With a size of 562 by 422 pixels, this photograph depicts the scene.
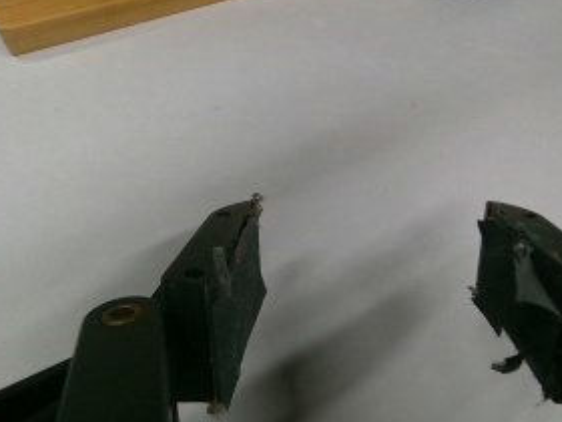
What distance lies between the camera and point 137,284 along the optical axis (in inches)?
4.73

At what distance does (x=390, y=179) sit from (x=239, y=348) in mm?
78

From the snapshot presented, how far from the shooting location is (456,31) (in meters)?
0.166

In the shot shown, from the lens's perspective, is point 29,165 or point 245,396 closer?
point 245,396

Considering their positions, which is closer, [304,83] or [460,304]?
[460,304]

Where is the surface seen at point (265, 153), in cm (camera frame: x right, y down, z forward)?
(-0.4, -1.8, 13.8)

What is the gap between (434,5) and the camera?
17.1 centimetres

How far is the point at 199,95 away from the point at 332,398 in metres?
0.100

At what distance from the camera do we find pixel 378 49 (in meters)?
0.159

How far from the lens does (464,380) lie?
113mm

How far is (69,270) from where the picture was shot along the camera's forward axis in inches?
4.75

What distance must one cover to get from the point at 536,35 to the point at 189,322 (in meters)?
0.180

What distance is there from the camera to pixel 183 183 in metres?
0.132

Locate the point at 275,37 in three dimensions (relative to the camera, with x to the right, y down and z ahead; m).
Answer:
(-0.001, -0.062, 0.158)

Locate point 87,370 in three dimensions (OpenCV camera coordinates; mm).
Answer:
(-24, 20, 57)

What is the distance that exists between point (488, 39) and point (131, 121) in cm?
13.7

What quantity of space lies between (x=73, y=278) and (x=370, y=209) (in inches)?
3.30

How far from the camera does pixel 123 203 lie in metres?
0.129

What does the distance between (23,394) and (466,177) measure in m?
0.128

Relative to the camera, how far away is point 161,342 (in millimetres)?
62
